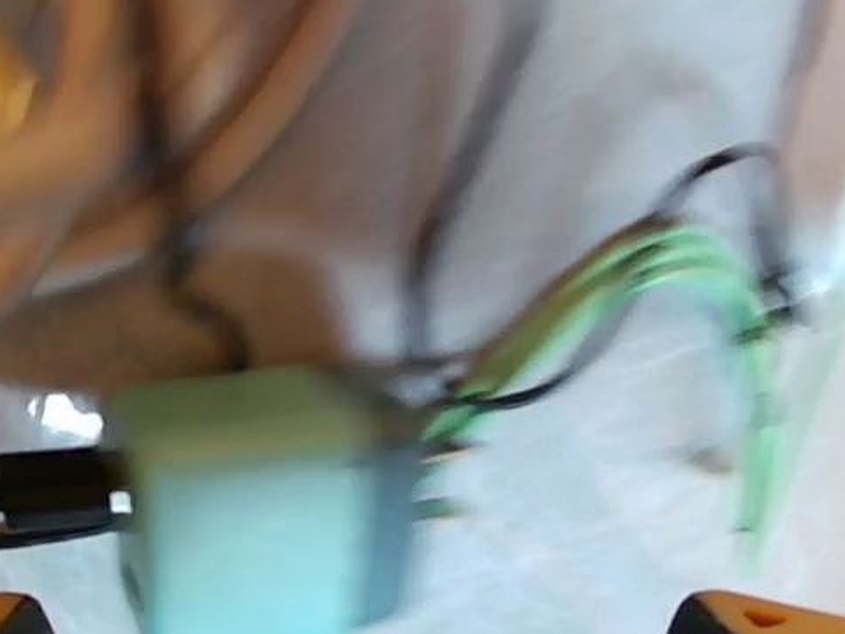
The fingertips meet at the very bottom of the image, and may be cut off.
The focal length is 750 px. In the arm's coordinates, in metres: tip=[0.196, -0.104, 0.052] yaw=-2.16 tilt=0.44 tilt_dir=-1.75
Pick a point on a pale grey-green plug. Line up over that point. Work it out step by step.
Pale grey-green plug: at (264, 538)
Going straight down, the gripper lands at: (331, 577)
Gap right in the picture ≈ -0.009 m
Gap up in the picture ≈ 0.010 m
Picture right, in the arm's axes = (cos(yaw), sin(yaw)) = (cos(-2.16), sin(-2.16)) = (-0.556, -0.831)
Picture up, in the arm's axes = (-sin(yaw), cos(yaw)) = (0.831, -0.556)
Move = gap right · picture right + gap up · picture up = -0.009 · (-0.556, -0.831) + 0.010 · (0.831, -0.556) = (0.013, 0.002) m
Goal = tip + move = (0.196, -0.104) + (0.013, 0.002) = (0.209, -0.102) m
Distance to move = √(0.013² + 0.002²) = 0.013 m
Already lined up (within 0.02 m)? 0.013 < 0.02, so yes
